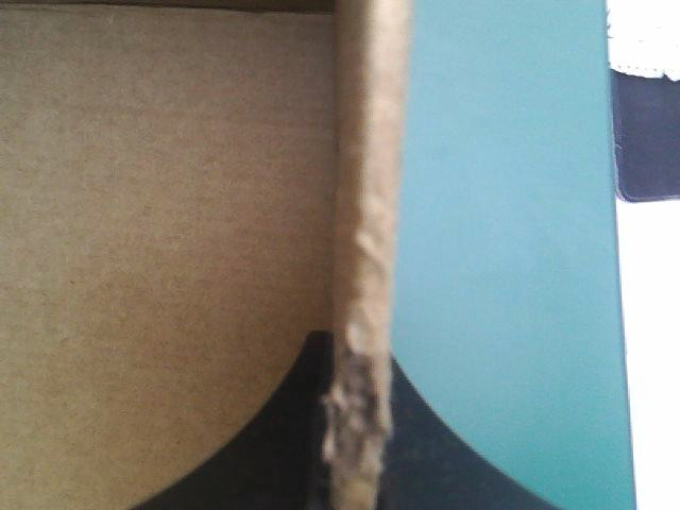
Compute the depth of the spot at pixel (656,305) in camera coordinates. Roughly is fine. 0.25 metres
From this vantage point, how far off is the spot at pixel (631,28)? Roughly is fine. 0.26 metres
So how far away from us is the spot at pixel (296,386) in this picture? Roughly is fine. 0.09 metres
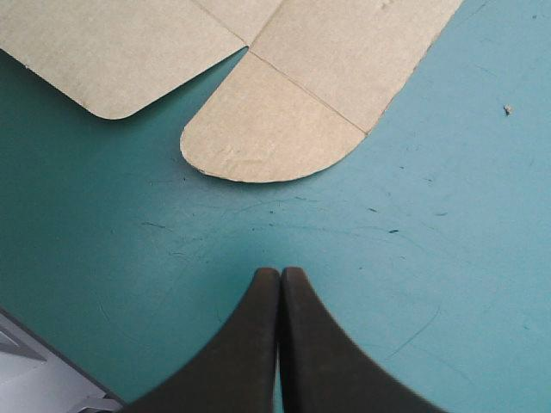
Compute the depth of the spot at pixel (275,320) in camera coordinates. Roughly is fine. 0.09 metres
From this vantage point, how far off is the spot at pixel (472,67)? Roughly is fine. 0.30 metres
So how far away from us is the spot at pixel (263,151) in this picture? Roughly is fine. 0.27 metres
